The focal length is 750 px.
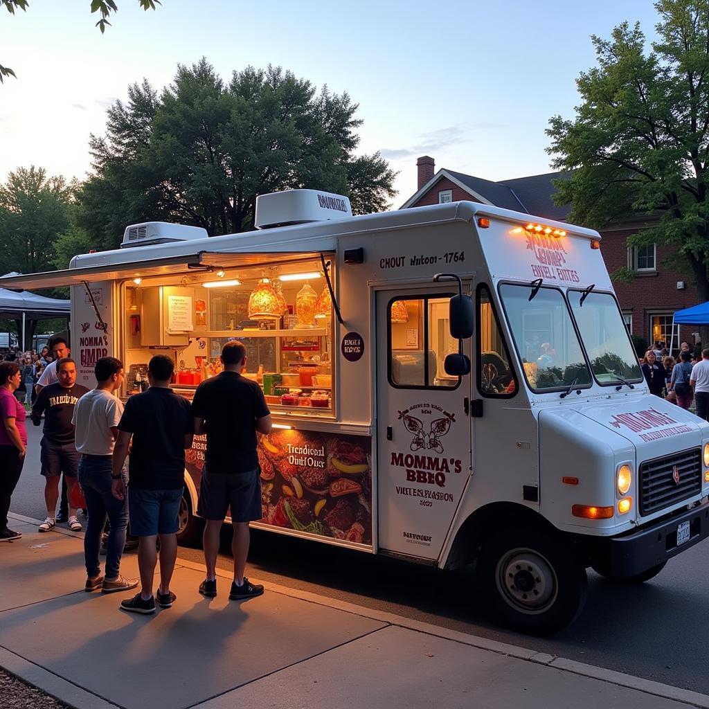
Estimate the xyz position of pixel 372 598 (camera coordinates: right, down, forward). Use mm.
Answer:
(141, 1879, 5754)

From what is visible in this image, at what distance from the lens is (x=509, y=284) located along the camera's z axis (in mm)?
5191

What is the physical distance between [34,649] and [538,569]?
3205mm

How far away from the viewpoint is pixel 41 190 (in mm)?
50375

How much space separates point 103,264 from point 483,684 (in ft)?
20.5

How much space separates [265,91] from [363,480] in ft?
80.0

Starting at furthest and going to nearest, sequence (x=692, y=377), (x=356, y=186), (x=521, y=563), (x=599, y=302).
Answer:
(x=356, y=186)
(x=692, y=377)
(x=599, y=302)
(x=521, y=563)

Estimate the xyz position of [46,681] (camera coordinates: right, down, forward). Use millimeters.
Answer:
(-1709, 1812, 4141)

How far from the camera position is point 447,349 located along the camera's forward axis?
211 inches

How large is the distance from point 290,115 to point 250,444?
958 inches

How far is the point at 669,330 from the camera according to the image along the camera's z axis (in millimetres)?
30031

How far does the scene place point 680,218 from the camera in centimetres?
2525

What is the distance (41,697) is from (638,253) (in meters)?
30.4

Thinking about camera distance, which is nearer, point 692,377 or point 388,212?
point 388,212

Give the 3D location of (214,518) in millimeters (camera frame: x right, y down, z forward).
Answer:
(-1032, 1210, 5500)

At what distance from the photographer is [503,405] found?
16.3ft

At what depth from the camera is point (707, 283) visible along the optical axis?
998 inches

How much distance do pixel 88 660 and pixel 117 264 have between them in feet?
11.3

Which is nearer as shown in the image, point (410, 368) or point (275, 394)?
point (410, 368)

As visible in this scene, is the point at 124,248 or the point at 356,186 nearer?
the point at 124,248

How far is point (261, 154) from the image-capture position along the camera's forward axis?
26.1 metres

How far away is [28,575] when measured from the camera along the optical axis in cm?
623

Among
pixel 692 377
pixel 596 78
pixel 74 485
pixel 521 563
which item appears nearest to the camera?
pixel 521 563
